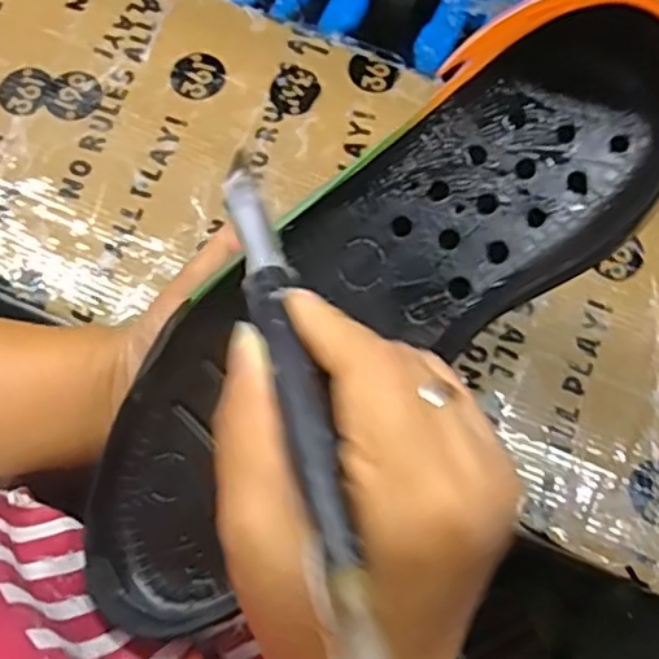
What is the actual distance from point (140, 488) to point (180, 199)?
0.189 m

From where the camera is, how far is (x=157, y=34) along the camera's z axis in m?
0.476

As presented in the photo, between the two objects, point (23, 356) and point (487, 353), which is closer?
point (23, 356)

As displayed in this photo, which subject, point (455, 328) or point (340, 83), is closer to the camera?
point (455, 328)

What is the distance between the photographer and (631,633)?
873 millimetres

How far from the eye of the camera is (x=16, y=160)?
1.461 ft

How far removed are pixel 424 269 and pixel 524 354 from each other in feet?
0.483

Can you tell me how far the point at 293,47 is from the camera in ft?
1.564

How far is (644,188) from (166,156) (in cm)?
28.5

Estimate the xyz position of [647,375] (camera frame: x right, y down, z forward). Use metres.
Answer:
(0.171, 0.024, 0.410)

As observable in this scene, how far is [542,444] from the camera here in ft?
1.304

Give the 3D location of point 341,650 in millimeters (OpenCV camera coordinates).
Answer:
(3, 66, 161)

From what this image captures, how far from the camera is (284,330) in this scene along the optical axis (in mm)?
211

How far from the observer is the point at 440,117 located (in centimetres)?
28.6

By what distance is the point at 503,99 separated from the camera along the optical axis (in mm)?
282

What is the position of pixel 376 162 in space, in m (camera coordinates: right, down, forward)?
(0.018, -0.064, 0.290)

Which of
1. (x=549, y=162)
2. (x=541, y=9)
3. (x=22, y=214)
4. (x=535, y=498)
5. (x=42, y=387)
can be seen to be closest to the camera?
(x=541, y=9)

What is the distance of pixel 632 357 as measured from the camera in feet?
1.358

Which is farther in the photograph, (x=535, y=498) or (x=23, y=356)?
(x=535, y=498)

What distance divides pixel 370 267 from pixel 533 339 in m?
0.158

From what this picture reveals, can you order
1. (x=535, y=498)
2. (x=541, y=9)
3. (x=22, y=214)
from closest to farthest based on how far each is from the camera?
(x=541, y=9), (x=535, y=498), (x=22, y=214)

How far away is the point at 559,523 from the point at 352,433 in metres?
0.243

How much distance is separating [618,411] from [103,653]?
0.273m
